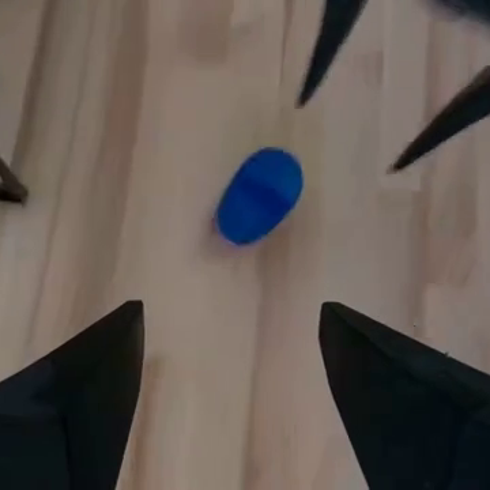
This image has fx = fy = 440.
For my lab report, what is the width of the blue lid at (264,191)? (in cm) Probably around 3.8 cm.
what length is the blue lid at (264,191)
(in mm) My estimate is 63 mm.
